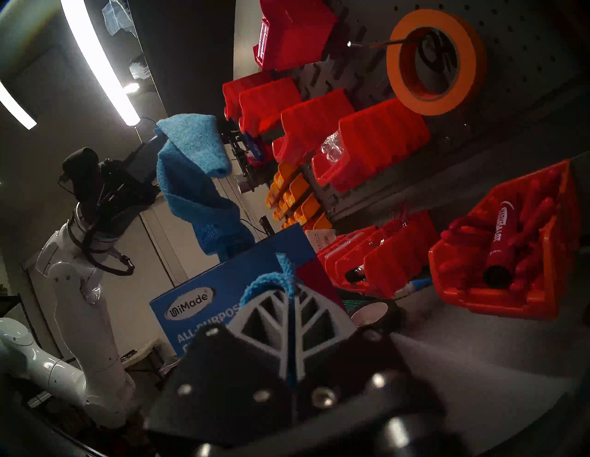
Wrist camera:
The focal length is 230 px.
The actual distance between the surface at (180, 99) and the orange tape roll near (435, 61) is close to 88.4 cm.
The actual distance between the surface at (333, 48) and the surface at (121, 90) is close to 88.2 cm.
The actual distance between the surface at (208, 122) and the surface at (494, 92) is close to 32.7 cm.
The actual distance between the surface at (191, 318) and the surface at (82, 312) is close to 23.8 cm.
